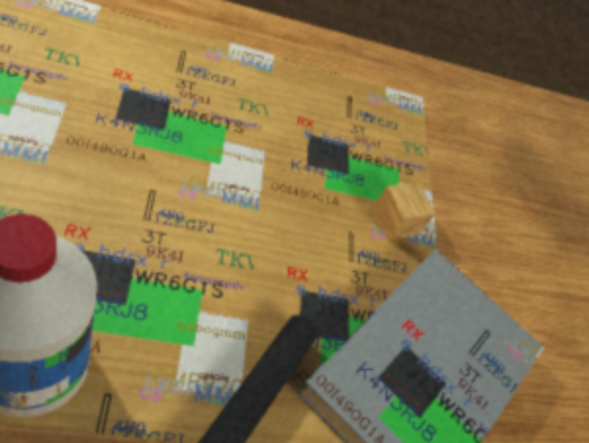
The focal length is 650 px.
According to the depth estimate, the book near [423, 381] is 469 mm from the camera.
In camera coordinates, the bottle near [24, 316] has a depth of 319 mm.
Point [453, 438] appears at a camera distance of 450 mm.
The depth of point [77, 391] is 421 mm.
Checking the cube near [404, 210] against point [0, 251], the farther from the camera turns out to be the cube near [404, 210].
